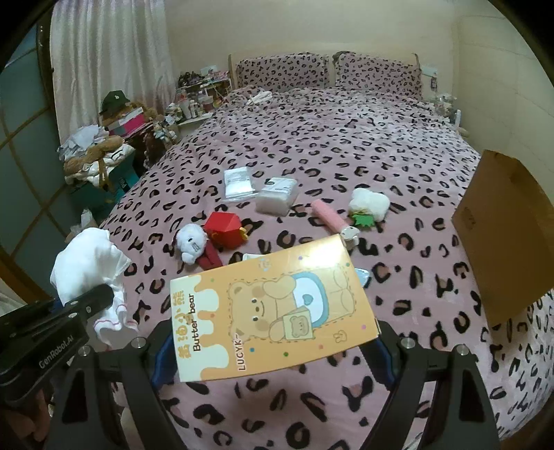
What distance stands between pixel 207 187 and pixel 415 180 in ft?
1.633

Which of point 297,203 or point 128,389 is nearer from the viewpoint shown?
point 128,389

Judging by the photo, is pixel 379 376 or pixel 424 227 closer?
pixel 379 376

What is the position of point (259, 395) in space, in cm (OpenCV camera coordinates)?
(-1.6, 18.9, 20.3)

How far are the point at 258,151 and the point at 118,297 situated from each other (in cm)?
55.2

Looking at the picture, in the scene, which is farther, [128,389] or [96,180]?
[96,180]

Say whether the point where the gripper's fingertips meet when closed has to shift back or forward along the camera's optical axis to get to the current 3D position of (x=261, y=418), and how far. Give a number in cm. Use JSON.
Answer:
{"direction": "forward", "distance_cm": 5.3}

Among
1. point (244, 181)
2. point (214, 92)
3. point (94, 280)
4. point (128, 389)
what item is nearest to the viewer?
point (128, 389)

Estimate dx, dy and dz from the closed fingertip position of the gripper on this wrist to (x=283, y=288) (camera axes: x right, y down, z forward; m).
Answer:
(0.003, -0.018, -0.053)

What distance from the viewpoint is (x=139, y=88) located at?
3.785ft

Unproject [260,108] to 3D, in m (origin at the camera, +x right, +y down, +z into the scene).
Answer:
(-0.067, -0.729, 1.039)

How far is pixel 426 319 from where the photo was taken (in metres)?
0.222

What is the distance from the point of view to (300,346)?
0.066m

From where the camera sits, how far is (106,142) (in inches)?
30.50

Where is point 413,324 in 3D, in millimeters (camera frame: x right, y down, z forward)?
(191, 117, 224)

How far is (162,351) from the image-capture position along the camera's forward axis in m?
0.068

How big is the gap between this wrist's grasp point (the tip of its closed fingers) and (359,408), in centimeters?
19.9

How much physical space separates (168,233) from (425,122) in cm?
116.0

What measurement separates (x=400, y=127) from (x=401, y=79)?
0.989 meters

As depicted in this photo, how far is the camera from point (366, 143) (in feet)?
1.817

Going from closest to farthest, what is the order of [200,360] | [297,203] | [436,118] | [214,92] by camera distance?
[200,360]
[297,203]
[436,118]
[214,92]

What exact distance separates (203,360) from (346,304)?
5.6cm

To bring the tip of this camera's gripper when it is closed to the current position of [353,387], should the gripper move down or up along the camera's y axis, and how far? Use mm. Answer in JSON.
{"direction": "down", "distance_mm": 142}

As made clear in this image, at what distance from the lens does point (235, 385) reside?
21.5 cm

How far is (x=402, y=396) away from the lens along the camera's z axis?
0.142 feet

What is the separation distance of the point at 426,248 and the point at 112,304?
42.2cm

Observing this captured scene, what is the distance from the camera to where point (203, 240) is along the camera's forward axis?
1.099 feet
